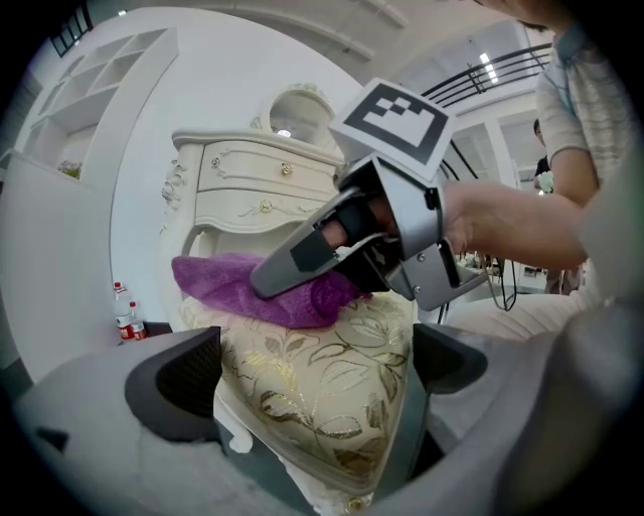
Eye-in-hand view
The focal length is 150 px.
For this image, is pixel (459, 250) less than 6 cm away from the camera? Yes or no?
=> no
Checking: how far is pixel (366, 373) from my camera right now?
=> around 6.6 cm
What depth does the camera see pixel (444, 281) at?
=> around 10.6 cm
Pixel (374, 194) vs pixel (258, 296): is the first one farther from the camera? Yes or no?
=> no
Need depth of pixel (421, 201) from the camera.
=> around 8.5 cm
How far is pixel (460, 231) from me, looking through this camera?
=> around 10.3 cm
